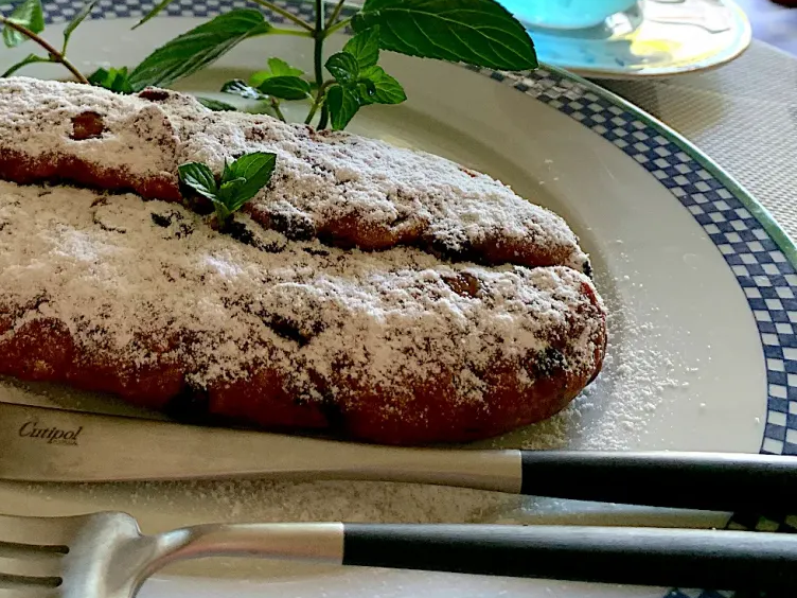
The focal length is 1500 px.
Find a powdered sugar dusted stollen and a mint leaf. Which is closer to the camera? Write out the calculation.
Powdered sugar dusted stollen: pixel (220, 308), depth ≈ 34.2 cm
Mint leaf: pixel (446, 24), depth ≈ 39.3 cm
Comparison: 34.2 < 39.3
Closer to the camera: powdered sugar dusted stollen
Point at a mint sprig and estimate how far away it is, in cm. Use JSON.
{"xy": [253, 12], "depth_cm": 42.6}
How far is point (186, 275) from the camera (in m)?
0.349
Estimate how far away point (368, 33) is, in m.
0.398
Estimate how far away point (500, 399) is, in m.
0.334
